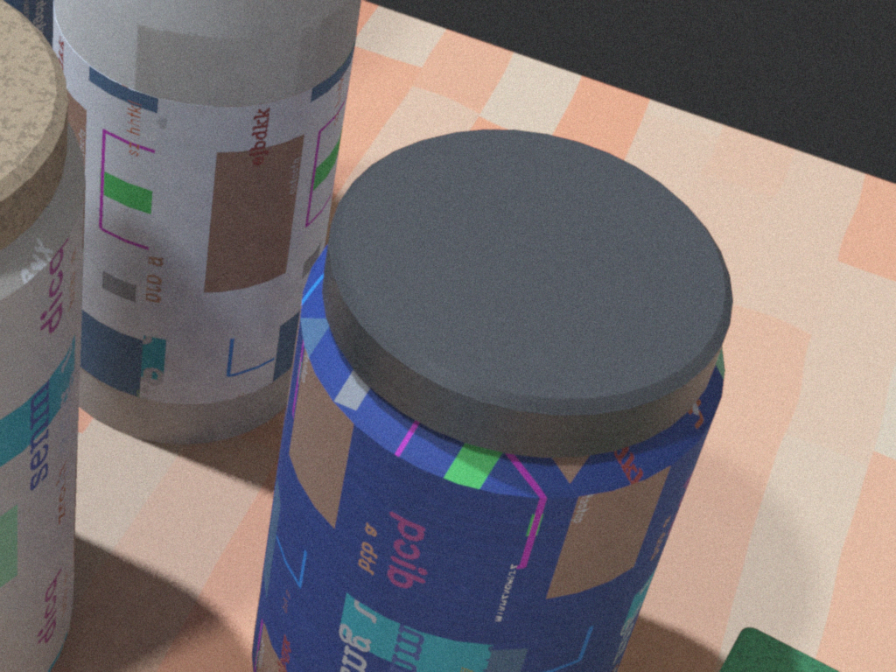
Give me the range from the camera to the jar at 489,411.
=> 32.2 centimetres.
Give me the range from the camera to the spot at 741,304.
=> 54.7 centimetres.
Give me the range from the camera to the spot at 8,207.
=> 31.2 centimetres.
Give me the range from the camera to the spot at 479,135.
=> 36.7 centimetres.
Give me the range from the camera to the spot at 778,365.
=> 53.1 centimetres.
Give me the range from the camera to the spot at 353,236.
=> 34.1 centimetres.
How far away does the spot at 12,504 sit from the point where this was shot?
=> 36.0 centimetres.
